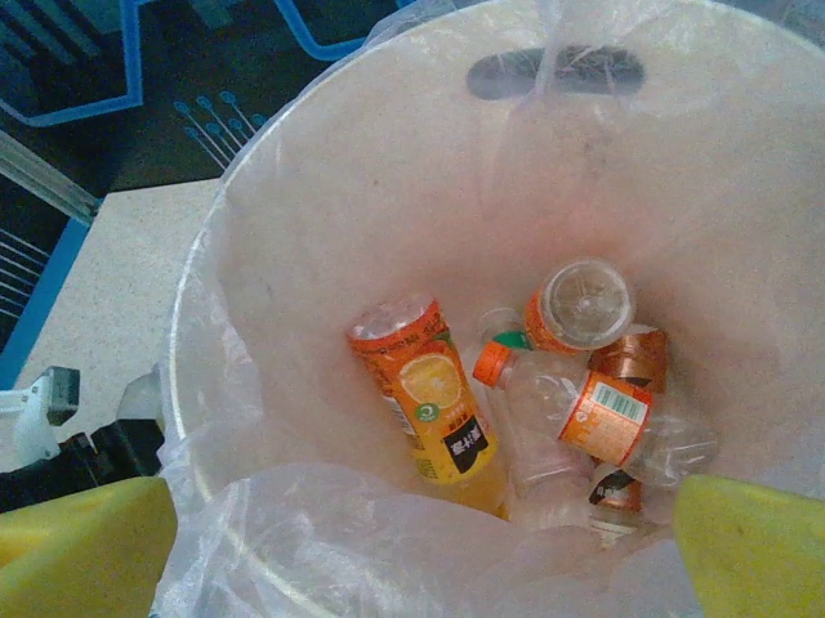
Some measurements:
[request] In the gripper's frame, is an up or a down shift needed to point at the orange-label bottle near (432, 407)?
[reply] down
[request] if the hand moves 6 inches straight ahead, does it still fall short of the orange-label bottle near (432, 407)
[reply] yep
